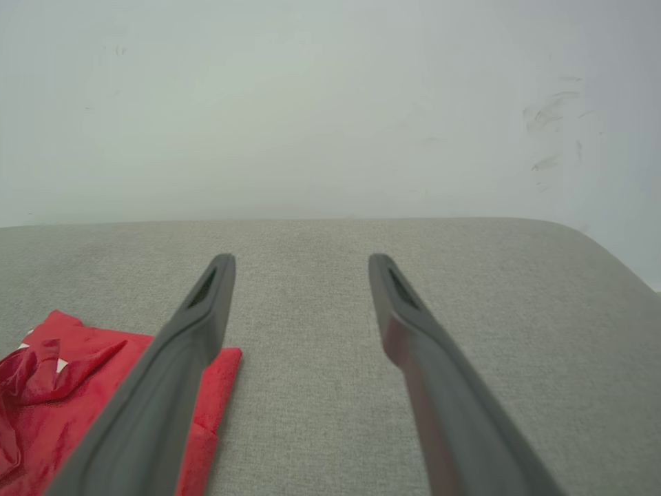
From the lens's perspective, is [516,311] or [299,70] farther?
[299,70]

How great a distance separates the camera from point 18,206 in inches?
28.89

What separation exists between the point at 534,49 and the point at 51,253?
791 mm

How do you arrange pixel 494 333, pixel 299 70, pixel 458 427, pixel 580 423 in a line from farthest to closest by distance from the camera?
pixel 299 70 > pixel 494 333 > pixel 580 423 > pixel 458 427

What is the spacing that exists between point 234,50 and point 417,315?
1.982 ft

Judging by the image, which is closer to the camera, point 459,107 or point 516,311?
point 516,311

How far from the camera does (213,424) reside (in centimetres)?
23.7

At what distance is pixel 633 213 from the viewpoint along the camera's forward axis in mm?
670

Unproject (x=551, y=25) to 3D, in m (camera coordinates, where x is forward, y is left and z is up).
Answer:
(0.515, -0.330, 0.333)

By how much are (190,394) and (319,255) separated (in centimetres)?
35.5

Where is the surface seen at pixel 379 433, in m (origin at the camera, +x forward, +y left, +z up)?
(0.243, -0.034, -0.132)

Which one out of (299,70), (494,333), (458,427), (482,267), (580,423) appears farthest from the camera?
(299,70)

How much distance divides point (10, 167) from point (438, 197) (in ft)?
3.087

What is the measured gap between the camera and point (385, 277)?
9.7 centimetres

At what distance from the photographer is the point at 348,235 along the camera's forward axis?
18.31 inches

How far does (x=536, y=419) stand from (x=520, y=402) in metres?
0.014

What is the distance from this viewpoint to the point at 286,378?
0.895ft

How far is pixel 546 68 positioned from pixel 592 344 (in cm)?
45.1

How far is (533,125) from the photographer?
1.951ft

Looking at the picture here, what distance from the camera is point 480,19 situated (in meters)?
0.516

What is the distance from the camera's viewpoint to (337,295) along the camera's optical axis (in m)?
0.355

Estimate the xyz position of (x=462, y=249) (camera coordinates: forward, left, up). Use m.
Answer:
(0.434, -0.162, -0.002)

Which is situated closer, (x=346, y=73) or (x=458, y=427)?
(x=458, y=427)
